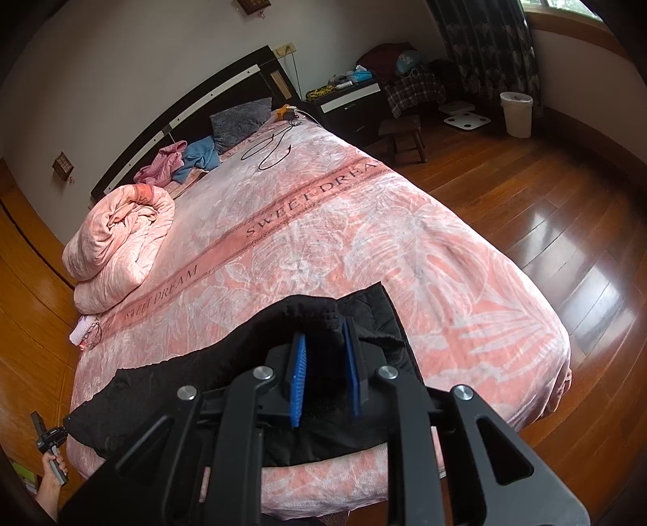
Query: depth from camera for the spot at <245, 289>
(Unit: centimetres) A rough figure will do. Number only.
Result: 47
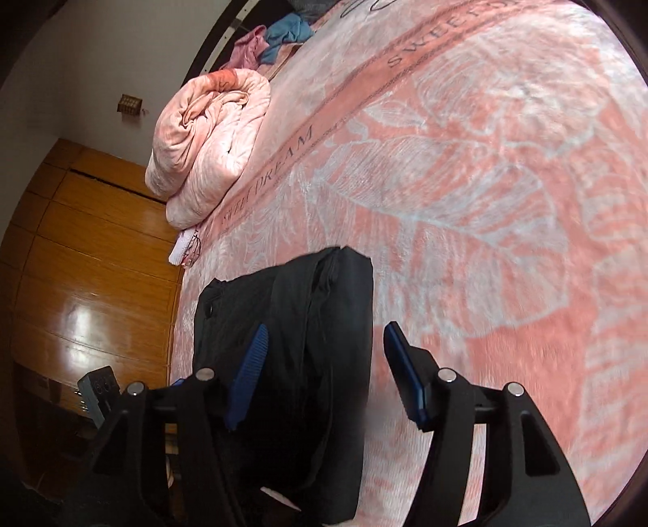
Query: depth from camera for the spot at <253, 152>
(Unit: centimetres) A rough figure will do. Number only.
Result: 70
